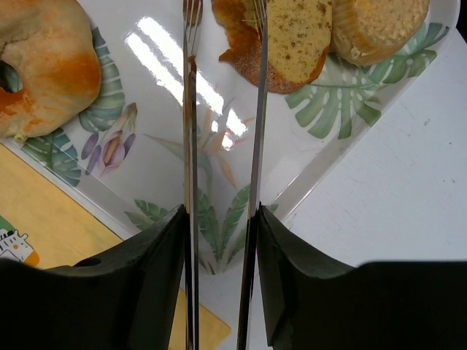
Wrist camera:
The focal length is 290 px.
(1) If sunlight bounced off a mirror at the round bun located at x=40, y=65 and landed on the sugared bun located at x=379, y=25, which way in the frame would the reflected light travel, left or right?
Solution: right
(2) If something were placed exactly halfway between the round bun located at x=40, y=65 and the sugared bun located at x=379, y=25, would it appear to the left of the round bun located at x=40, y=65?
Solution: no
